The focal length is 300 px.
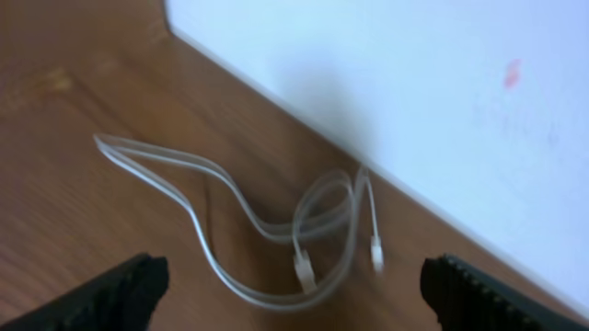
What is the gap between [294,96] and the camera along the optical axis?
355mm

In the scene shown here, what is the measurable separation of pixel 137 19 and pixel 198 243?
0.873ft

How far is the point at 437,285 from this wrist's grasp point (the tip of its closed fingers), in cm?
4.8

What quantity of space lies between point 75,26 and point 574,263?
533mm

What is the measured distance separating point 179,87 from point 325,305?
29.3 centimetres

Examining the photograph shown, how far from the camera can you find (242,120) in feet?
1.173

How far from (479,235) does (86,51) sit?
468mm

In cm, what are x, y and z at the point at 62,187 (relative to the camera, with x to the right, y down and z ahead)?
(-21.4, 1.9, 27.0)

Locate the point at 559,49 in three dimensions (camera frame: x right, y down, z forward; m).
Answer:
(0.172, -0.077, 0.194)

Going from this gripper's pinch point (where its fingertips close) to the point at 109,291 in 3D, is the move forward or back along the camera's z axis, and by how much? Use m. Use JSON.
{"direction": "back", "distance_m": 0.021}

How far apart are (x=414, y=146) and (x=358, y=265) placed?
132 millimetres

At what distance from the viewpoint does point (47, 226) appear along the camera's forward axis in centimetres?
25.1

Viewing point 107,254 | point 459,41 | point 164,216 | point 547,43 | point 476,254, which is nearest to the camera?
point 547,43

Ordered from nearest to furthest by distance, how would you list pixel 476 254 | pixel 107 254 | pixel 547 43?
pixel 547 43
pixel 107 254
pixel 476 254

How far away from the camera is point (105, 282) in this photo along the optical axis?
73mm

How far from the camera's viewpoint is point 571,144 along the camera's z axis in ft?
0.729

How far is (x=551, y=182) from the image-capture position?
0.808 feet

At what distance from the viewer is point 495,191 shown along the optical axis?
28.1 centimetres

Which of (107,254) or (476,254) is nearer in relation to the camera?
(107,254)

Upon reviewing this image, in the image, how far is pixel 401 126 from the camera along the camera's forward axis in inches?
11.67

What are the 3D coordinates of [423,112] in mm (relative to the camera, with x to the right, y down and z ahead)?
(117, -49, 274)

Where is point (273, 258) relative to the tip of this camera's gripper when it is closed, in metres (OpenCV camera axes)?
(-0.021, 0.054, 0.186)

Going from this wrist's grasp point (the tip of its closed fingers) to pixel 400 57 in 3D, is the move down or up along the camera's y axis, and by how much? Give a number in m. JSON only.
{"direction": "up", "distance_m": 0.127}

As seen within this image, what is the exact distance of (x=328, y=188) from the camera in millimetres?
336

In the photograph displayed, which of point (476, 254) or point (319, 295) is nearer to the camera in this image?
point (319, 295)

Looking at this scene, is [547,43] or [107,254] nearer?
[547,43]

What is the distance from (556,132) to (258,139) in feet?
0.891
